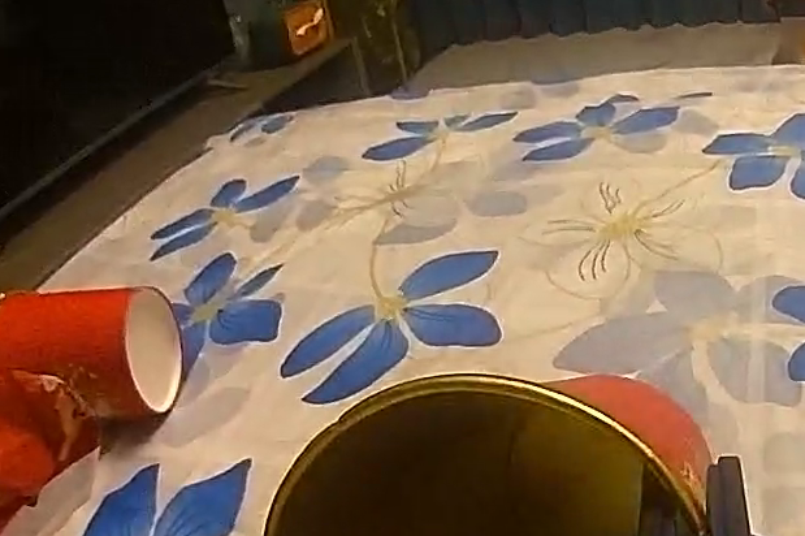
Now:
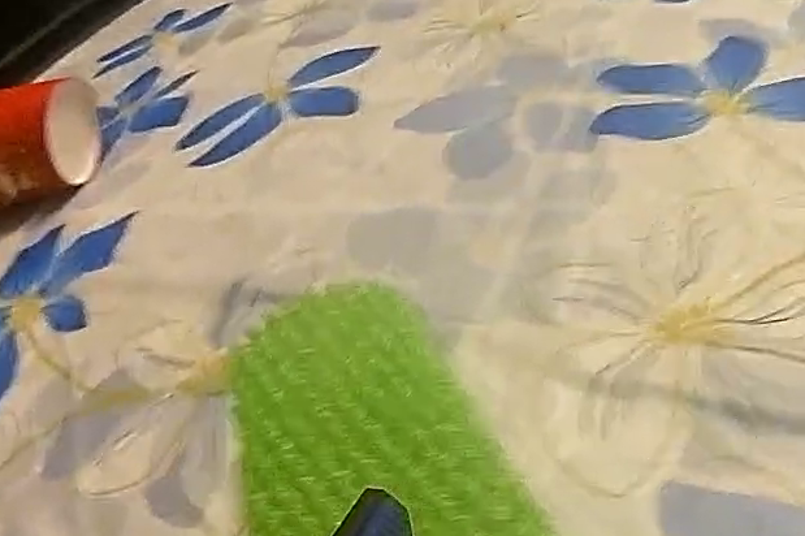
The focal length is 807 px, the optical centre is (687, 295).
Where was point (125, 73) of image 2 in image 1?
[190, 258]
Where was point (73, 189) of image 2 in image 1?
[159, 417]
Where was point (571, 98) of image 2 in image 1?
[754, 331]
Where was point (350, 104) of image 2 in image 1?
[489, 331]
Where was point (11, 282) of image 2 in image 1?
out of view
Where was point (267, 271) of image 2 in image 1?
out of view
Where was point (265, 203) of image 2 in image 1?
hidden
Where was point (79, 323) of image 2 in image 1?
out of view
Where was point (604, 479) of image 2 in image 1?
out of view
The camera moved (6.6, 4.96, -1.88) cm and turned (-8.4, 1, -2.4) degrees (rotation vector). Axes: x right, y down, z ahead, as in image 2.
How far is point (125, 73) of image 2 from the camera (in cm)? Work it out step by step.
In image 1: (190, 258)
Lens distortion: too large to triangulate
Depth by eye ≈ 40.8 cm
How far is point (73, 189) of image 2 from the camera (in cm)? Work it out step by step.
In image 1: (159, 417)
Lens distortion: too large to triangulate
Depth by eye ≈ 30.0 cm
